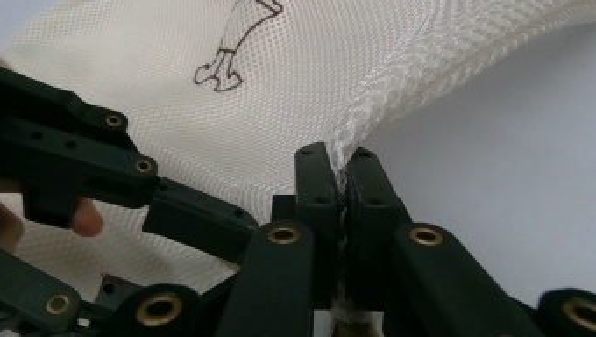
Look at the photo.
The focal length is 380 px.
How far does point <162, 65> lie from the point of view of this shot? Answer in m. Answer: ~0.271 metres.
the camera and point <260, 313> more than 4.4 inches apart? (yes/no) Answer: No.
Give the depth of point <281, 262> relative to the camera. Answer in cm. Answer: ~6.5 centimetres.
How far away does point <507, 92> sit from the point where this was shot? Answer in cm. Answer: ~21.3 centimetres.
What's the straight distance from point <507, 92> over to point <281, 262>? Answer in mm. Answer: ~200 millimetres.
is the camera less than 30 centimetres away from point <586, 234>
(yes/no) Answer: Yes.
